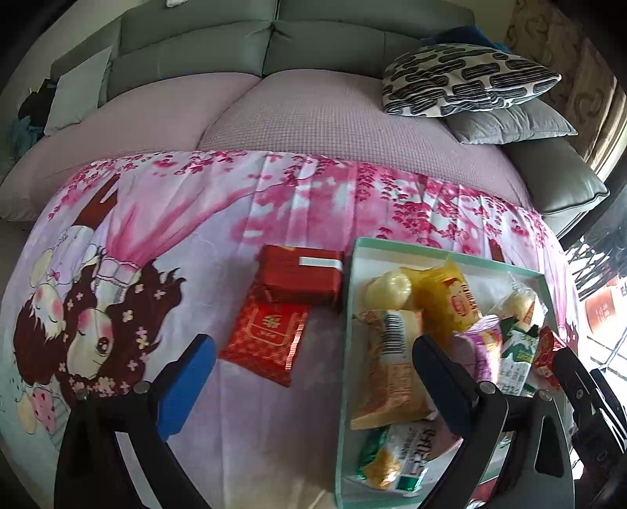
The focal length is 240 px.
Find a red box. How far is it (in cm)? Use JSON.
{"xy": [290, 274], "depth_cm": 18.5}
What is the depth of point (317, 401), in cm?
16.9
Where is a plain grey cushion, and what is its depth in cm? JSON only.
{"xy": [484, 129], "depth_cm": 35.3}
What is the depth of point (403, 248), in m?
0.22
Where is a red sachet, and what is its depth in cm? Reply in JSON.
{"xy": [264, 343], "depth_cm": 17.8}
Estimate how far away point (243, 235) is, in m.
0.24
